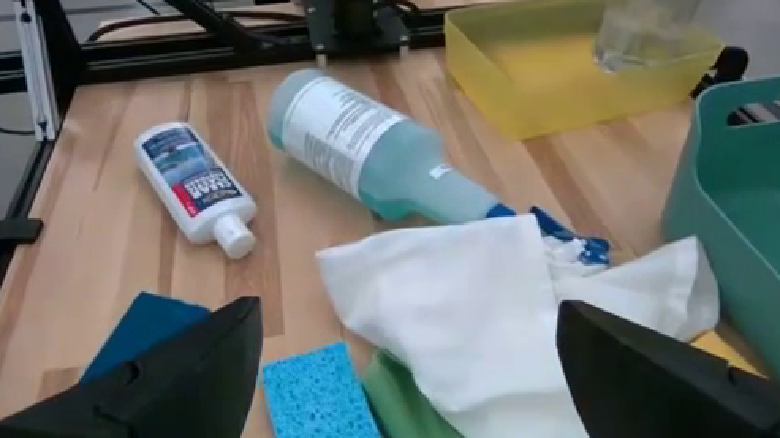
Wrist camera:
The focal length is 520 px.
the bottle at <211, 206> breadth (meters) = 0.064
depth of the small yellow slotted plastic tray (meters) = 0.634
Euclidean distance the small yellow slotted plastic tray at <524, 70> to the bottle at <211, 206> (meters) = 0.421
